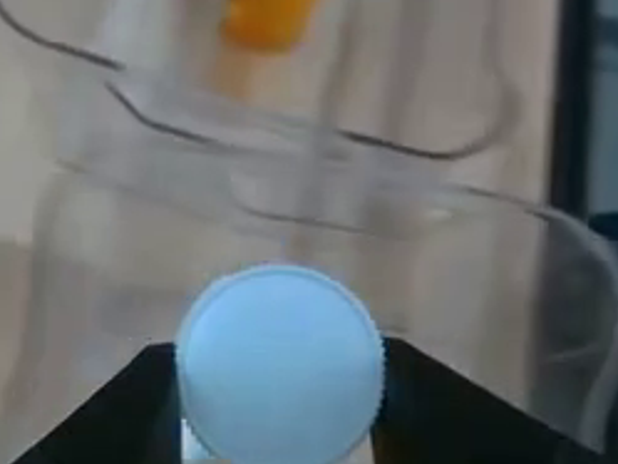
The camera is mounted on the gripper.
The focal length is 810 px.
By my estimate, the surface at x=586, y=70 is 411 mm from the camera.
The white-capped bottle at x=279, y=368 lies at roughly 98 mm from the camera.
From the viewpoint of this photo, the surface at x=35, y=33 is 344 mm away.
From the lens, the surface at x=403, y=437 is about 90 mm away.
The surface at x=172, y=380 appears at a camera distance of 92 mm.
The distance between the lens and the surface at x=472, y=88 is 391 mm.
The distance from the camera to the surface at x=23, y=368 is 293 mm.
